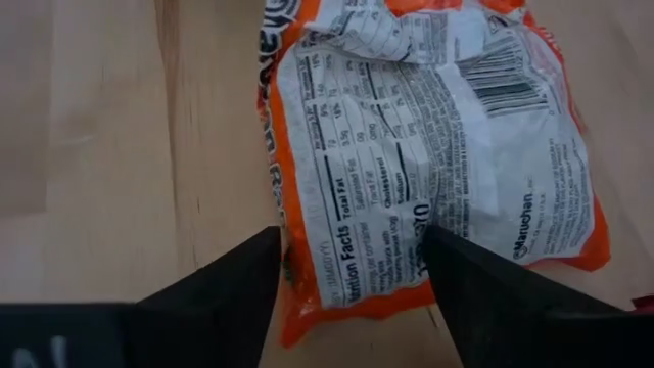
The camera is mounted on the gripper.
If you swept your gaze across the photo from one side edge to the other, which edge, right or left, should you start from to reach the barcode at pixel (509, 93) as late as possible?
left
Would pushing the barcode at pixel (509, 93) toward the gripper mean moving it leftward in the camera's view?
yes
